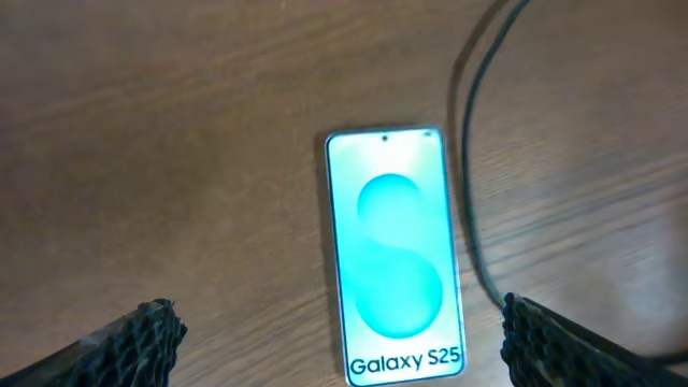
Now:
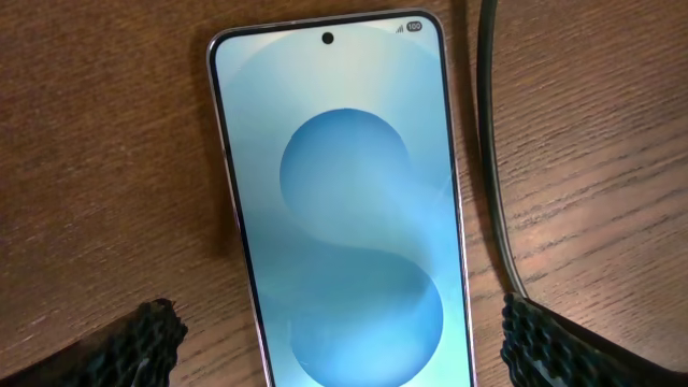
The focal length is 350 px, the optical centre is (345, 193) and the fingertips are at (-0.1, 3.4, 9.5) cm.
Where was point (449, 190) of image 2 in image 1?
[445, 219]
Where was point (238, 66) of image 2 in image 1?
[340, 150]
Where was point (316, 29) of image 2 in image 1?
[379, 133]
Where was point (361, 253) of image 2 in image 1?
[397, 250]
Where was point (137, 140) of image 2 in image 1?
[282, 184]
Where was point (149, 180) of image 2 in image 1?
[285, 205]
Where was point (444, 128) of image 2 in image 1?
[443, 186]
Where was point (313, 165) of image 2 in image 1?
[374, 201]
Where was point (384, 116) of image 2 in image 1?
[410, 178]
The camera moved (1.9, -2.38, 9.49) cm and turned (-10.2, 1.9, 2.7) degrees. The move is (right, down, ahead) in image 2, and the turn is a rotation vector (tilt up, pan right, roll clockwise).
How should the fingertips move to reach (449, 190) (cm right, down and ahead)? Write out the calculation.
In image 1: (445, 219)
Lens distortion: small
Corrected for the turn = (445, 219) rotated by (10.2, -1.9, -2.7) degrees = (433, 152)
Parallax in y = 152 − 190 = -38 px
Pixels from centre = 152 − 193 = -41 px
Depth = (focal length × move down − pixels from centre × move ahead) ÷ parallax = (350 × (-2.38) − (-41) × 9.49) ÷ (-38) = (-833 − (-389.09)) ÷ (-38) = -443.91 ÷ (-38) = 11.7 cm
Right of the camera = (x − centre x) × depth ÷ focal length = (449 − 345) × 11.7 ÷ 350 = 3.5 cm
Down from the camera = (y − centre y) × depth ÷ focal length = (190 − 193) × 11.7 ÷ 350 = -0.1 cm
Offset = (right, down, depth) − fingertips = (3.5, -0.1, 11.7) − (-0.1, 3.4, 9.5) = (3.6, -3.5, 2.2) cm
If I closed now, would that point be between the fingertips? no
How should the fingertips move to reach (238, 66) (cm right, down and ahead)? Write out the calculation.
In image 1: (340, 150)
Lens distortion: small
Corrected for the turn = (340, 150) rotated by (10.2, -1.9, -2.7) degrees = (324, 85)
Parallax in x = 324 − 238 = 86 px
Pixels from centre = 324 − 345 = -21 px
Depth = (focal length × move right − pixels from centre × move ahead) ÷ parallax = (350 × 1.9 − (-21) × 9.49) ÷ 86 = (665 − (-199.29)) ÷ 86 = 864.29 ÷ 86 = 10.0 cm
Right of the camera = (x − centre x) × depth ÷ focal length = (238 − 345) × 10.0 ÷ 350 = -3.1 cm
Down from the camera = (y − centre y) × depth ÷ focal length = (66 − 193) × 10.0 ÷ 350 = -3.6 cm
Offset = (right, down, depth) − fingertips = (-3.1, -3.6, 10.0) − (-0.1, 3.4, 9.5) = (-3.0, -7.0, 0.5) cm
If I closed now, would that point be between the fingertips? no
